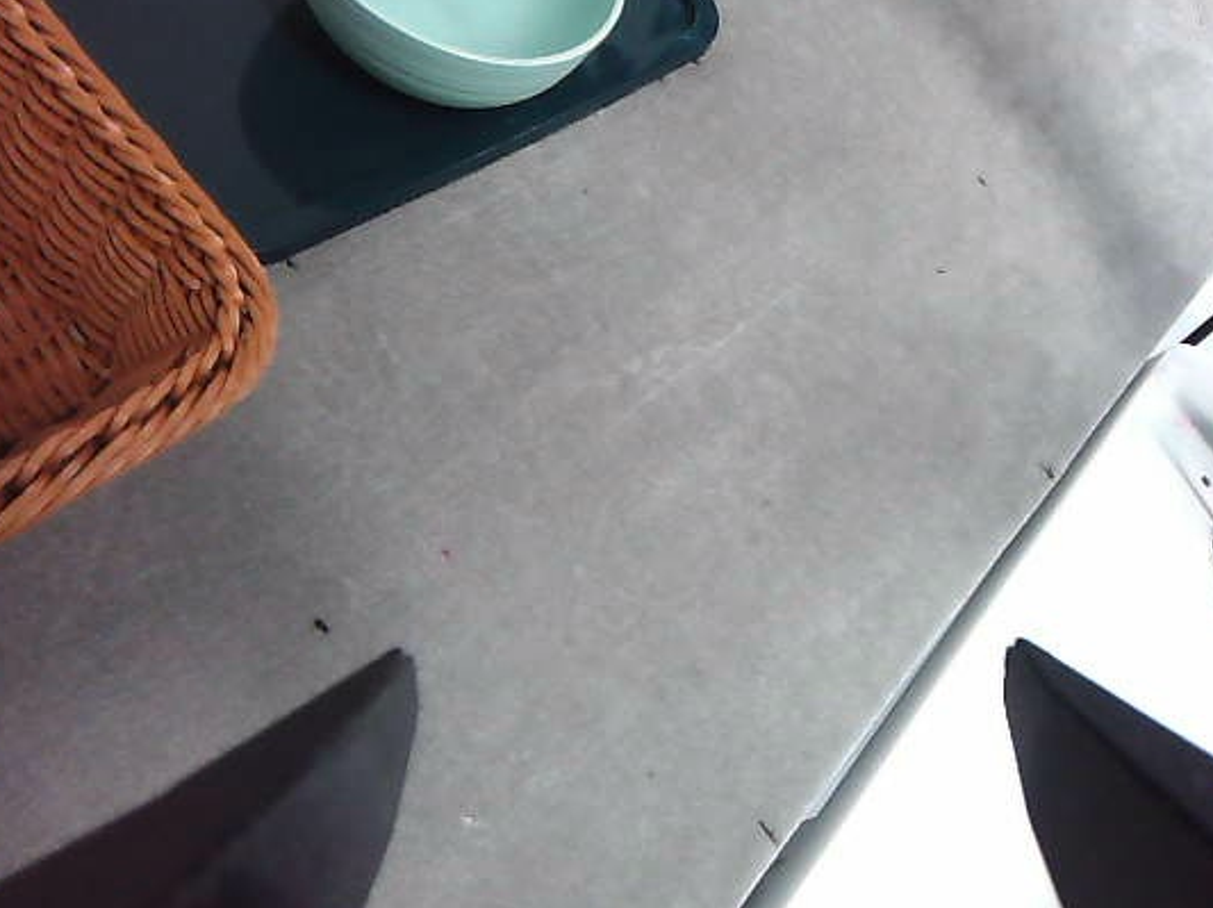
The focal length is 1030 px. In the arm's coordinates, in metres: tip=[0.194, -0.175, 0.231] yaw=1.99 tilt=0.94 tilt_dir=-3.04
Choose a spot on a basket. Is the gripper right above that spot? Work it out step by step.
Basket: at (121, 308)
Where the gripper would land: (419, 873)
Offset right in the image ≈ -0.108 m
Offset up in the image ≈ 0.138 m
Image right, in the arm's axes = (cos(yaw), sin(yaw)) = (cos(1.99), sin(1.99)) = (-0.407, 0.913)
Image up, in the arm's axes = (-sin(yaw), cos(yaw)) = (-0.913, -0.407)
Move = offset right * image right + offset up * image up = -0.108 * (-0.407, 0.913) + 0.138 * (-0.913, -0.407) = (-0.082, -0.155) m
New position = tip + move = (0.194, -0.175) + (-0.082, -0.155) = (0.112, -0.330) m
Distance to move = sqrt((-0.082)^2 + (-0.155)^2) = 0.175 m
Lined up (within 0.02 m)? 0.175 >= 0.02, so no
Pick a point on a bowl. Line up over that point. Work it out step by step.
Bowl: at (465, 1)
Where the gripper would land: (419, 873)
Offset right in the image ≈ -0.030 m, after correcting for the viewing angle (in raw pixels, the point is right of the landing spot)
Offset up in the image ≈ 0.323 m
Image right, in the arm's axes = (cos(yaw), sin(yaw)) = (cos(1.99), sin(1.99)) = (-0.407, 0.913)
Image up, in the arm's axes = (-sin(yaw), cos(yaw)) = (-0.913, -0.407)
Move = offset right * image right + offset up * image up = -0.030 * (-0.407, 0.913) + 0.323 * (-0.913, -0.407) = (-0.283, -0.159) m
New position = tip + move = (0.194, -0.175) + (-0.283, -0.159) = (-0.089, -0.334) m
Distance to move = sqrt((-0.283)^2 + (-0.159)^2) = 0.325 m
Lined up before the move (within 0.02 m)? 0.325 >= 0.02, so no
